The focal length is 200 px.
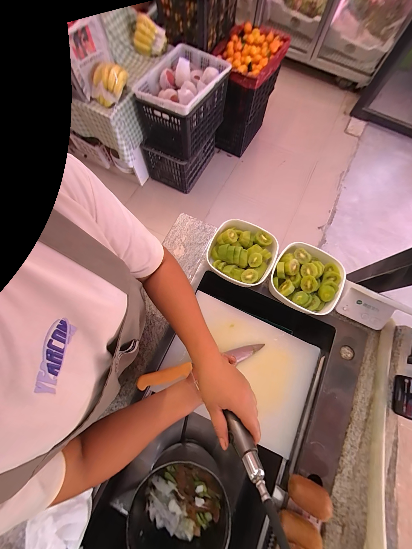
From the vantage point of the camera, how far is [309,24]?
4.991ft

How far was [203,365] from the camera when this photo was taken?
311mm

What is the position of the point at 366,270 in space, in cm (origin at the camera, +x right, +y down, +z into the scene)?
(45.5, -1.1, 57.3)

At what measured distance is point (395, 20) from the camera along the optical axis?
1.459 metres

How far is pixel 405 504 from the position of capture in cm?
58.5

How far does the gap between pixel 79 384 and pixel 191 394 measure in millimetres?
223

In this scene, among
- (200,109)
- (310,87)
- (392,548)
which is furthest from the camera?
(310,87)

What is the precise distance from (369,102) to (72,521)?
2.949 meters

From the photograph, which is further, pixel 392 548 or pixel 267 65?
pixel 267 65

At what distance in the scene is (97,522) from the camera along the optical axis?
514 millimetres

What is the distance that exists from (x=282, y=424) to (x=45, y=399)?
0.490m

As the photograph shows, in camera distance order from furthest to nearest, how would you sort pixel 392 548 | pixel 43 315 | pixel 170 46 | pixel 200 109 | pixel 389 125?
pixel 389 125 > pixel 170 46 > pixel 200 109 > pixel 392 548 > pixel 43 315

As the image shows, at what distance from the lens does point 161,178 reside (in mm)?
1511

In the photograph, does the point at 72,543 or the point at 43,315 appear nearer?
the point at 43,315

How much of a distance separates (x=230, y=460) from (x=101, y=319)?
2.266ft

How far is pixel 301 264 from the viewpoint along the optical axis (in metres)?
0.512

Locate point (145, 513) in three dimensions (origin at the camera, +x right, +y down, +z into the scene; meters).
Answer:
(-0.158, 0.628, 0.530)

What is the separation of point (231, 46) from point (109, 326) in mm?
1781

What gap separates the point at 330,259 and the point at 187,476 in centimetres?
68.5

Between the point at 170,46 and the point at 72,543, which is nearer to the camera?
the point at 72,543

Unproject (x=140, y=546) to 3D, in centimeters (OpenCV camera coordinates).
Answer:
(-15.0, 62.8, 46.5)

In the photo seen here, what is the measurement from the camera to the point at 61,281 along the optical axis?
19.7 centimetres

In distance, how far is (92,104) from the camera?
1.062 metres
